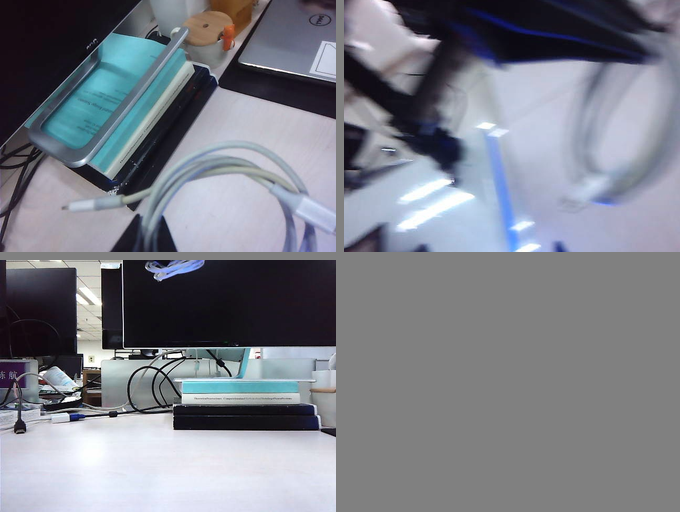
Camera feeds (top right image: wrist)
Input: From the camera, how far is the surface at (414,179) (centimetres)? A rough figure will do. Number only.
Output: 61
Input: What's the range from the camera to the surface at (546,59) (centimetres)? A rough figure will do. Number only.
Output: 16
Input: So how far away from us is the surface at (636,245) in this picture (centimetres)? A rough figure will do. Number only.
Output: 34
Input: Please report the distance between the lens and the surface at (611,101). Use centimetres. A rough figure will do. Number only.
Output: 48
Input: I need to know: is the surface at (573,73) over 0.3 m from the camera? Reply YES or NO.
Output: YES
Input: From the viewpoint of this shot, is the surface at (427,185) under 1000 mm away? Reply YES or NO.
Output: YES
